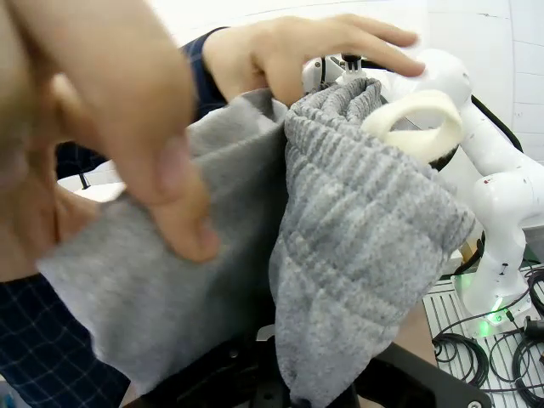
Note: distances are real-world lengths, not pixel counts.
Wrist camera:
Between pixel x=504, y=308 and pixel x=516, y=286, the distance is 7 centimeters.
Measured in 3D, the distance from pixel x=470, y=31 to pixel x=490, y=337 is 150 centimeters.
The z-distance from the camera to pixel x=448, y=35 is 124 centimeters.
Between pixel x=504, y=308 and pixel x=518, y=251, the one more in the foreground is pixel x=518, y=251.
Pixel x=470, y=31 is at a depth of 119 centimeters.
